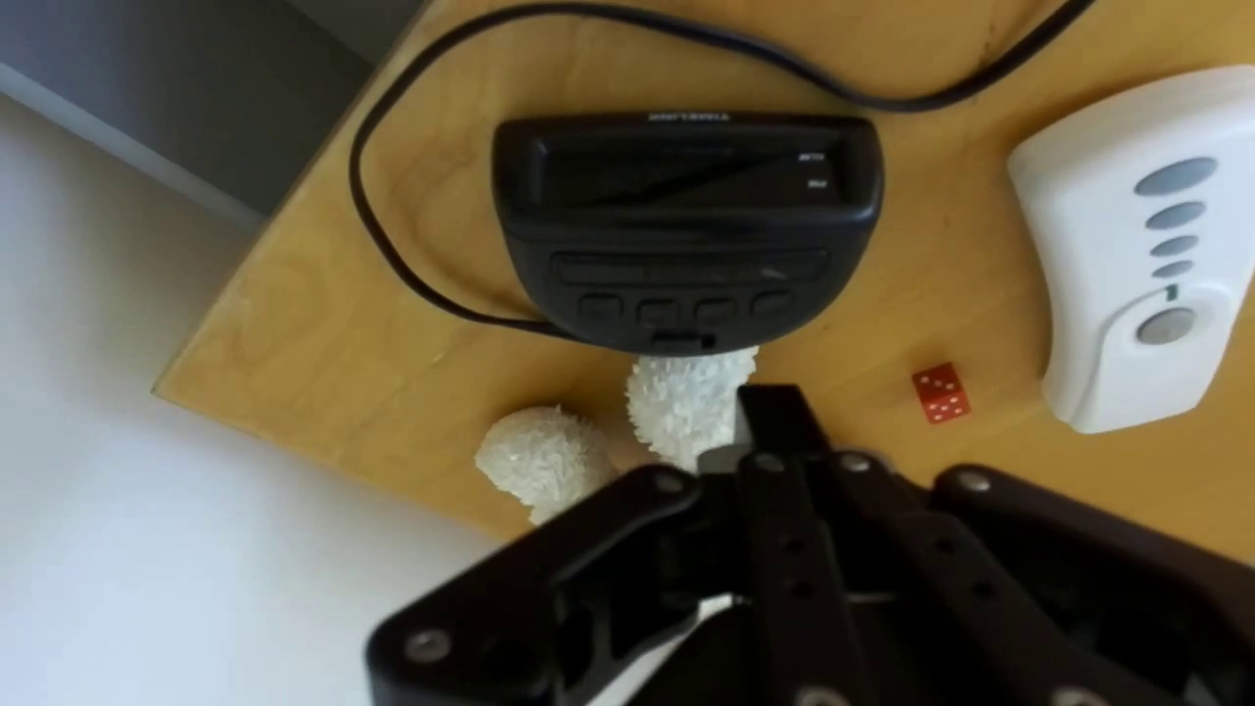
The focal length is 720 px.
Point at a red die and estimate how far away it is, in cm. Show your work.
Position in the image: (941, 395)
Endpoints: (931, 367), (951, 420)
Apparent size = sqrt((951 - 931)**2 + (420 - 367)**2) = 57 px
Physical size ~ 2.2 cm
Depth = focal length * physical size / apparent size = 720 * 2.2 / 57 = 27.8 cm
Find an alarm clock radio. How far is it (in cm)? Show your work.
Position in the image: (688, 232)
Endpoints: (502, 233), (872, 233)
Apparent size = 872 - 502 = 370 px
Physical size ~ 9.1 cm
Depth = focal length * physical size / apparent size = 720 * 9.1 / 370 = 17.7 cm
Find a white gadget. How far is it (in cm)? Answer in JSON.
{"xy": [1109, 254], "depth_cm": 19.3}
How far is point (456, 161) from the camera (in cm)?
20.6
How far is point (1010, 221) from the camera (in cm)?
22.4
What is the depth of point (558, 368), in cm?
27.1
